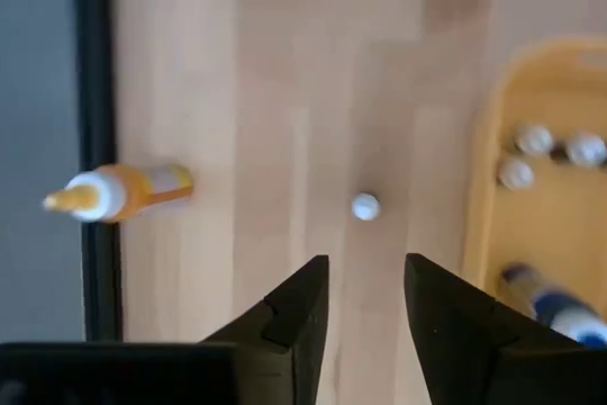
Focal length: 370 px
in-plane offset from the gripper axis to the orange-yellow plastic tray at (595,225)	Right by 0.187 metres, down by 0.053 metres
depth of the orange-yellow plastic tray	0.277 metres
